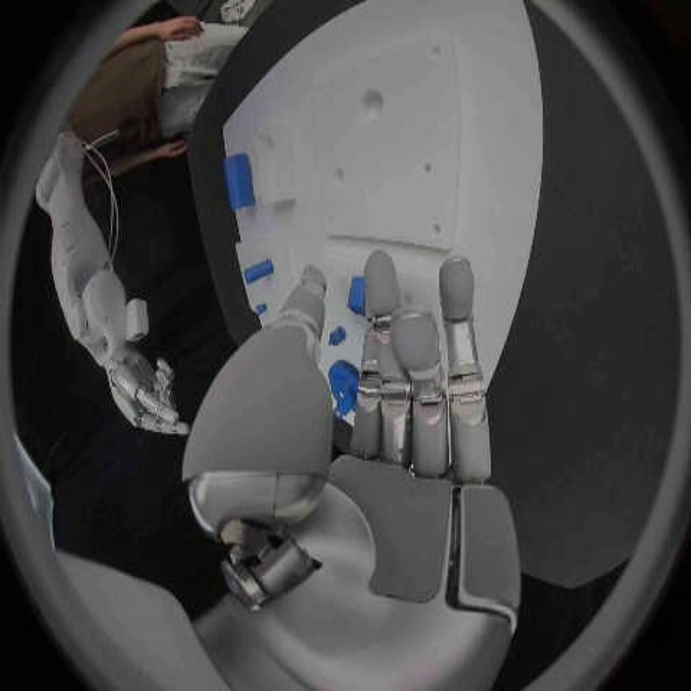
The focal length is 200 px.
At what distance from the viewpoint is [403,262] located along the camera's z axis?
13.4 cm

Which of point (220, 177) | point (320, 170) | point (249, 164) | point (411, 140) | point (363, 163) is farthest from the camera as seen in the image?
point (220, 177)

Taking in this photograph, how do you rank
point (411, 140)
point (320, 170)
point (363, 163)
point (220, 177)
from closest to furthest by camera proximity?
point (411, 140) → point (363, 163) → point (320, 170) → point (220, 177)

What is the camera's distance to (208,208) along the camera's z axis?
1.166ft

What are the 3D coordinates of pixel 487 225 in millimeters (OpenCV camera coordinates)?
(83, -57, 89)

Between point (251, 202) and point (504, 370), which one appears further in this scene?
point (251, 202)

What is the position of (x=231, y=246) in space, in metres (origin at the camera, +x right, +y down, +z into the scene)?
(-0.242, -0.163, 0.337)

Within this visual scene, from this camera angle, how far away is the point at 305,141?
0.136m

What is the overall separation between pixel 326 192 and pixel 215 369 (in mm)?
1307

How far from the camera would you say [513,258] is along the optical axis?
8.6cm

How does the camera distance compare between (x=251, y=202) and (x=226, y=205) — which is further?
(x=226, y=205)

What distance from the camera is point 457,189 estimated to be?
0.088m

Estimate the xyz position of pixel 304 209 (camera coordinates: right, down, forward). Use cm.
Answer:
(-4.4, -10.9, 17.3)

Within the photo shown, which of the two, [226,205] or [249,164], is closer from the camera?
[249,164]

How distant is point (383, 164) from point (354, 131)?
0.031 metres

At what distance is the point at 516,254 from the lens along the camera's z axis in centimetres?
8.4

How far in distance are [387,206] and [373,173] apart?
0.070ft

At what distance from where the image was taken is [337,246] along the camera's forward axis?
16.7 cm

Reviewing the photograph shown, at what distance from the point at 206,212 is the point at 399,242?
1.695 feet

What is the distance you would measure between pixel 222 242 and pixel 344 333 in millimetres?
367

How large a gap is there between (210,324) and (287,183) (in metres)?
1.400

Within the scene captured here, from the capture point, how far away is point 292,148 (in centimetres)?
14.6

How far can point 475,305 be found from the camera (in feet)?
0.372
